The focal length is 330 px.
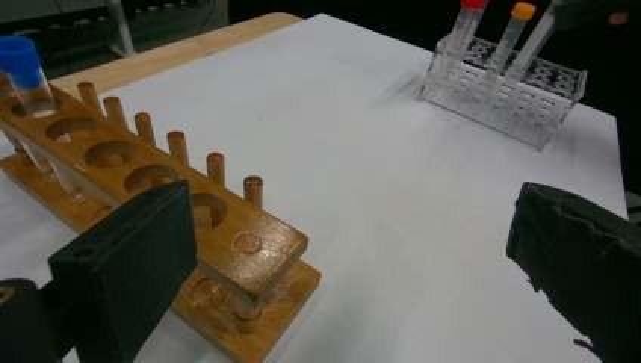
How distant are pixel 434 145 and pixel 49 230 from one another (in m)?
0.340

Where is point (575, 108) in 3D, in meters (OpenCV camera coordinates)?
(0.364, -0.106, 0.465)

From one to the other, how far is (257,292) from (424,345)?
0.130m

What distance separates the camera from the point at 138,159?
157mm

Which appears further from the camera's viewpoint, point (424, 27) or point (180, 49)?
point (424, 27)

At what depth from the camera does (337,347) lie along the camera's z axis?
0.190 m

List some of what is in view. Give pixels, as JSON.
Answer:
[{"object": "clear plastic rack", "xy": [502, 83]}, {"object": "wooden tube rack", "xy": [174, 200]}]

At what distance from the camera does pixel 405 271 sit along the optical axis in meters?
0.233

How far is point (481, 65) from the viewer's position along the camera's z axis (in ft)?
1.223

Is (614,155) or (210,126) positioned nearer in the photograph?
(210,126)

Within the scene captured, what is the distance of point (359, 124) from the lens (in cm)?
36.2

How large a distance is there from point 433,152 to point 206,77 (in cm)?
27.5

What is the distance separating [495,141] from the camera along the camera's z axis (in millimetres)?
374

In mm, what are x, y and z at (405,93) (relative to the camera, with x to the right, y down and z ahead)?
(112, -117, 432)

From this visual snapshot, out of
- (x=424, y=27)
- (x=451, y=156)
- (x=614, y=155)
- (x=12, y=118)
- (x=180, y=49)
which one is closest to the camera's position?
(x=12, y=118)

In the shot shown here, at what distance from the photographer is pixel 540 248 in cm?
7.6

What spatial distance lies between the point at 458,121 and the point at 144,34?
2.033m

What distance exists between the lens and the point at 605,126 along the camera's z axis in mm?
439
